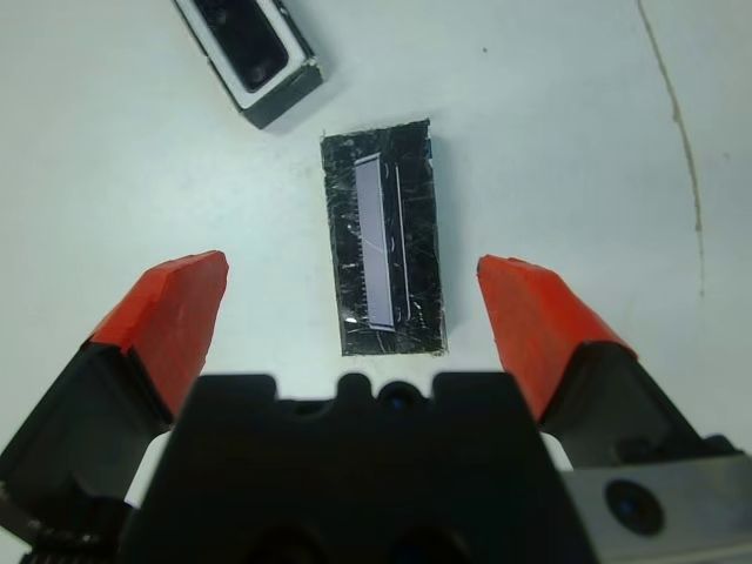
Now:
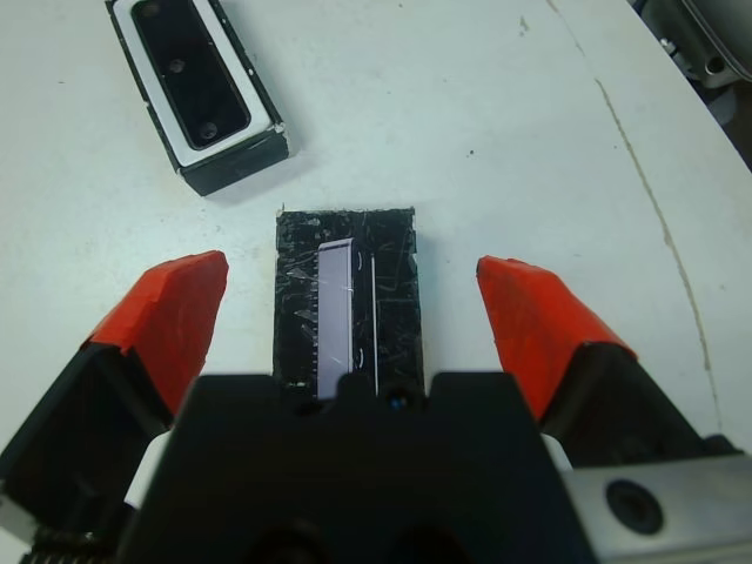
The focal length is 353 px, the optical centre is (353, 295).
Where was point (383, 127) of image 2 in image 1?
[402, 38]
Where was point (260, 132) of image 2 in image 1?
[297, 68]
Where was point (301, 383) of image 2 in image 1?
[352, 265]
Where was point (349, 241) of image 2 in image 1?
[377, 155]
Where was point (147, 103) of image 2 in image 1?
[206, 58]
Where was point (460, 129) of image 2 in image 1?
[473, 28]
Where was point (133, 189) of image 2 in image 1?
[209, 131]
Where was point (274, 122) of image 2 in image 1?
[308, 57]
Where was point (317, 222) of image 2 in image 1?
[351, 142]
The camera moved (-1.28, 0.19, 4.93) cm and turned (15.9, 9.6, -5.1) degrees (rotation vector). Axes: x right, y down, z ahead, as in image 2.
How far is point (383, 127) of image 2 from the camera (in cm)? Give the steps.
Match in image 1: (402, 38)
Lens distortion: small
Corrected for the turn = (402, 38) rotated by (-15.9, -9.6, 5.1) degrees = (355, 169)
Parallax in y = 169 - 127 = 42 px
Pixels from centre = 169 - 295 = -126 px
Depth = (focal length * move down - pixels from centre * move ahead) / parallax = (353 * 0.19 - (-126) * 4.93) / 42 = (67.07 - (-621.18)) / 42 = 688.25 / 42 = 16.4 cm
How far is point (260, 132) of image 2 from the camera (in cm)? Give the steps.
Match in image 1: (297, 68)
Lens distortion: small
Corrected for the turn = (297, 68) rotated by (-15.9, -9.6, 5.1) degrees = (260, 177)
Parallax in y = 177 - 132 = 45 px
Pixels from centre = 177 - 295 = -118 px
Depth = (focal length * move down - pixels from centre * move ahead) / parallax = (353 * 0.19 - (-118) * 4.93) / 45 = (67.07 - (-581.74)) / 45 = 648.81 / 45 = 14.4 cm
